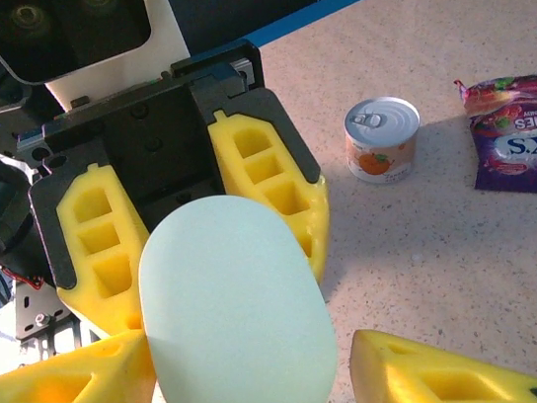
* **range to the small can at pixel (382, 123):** 0.400 m
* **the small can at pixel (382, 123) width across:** 0.067 m
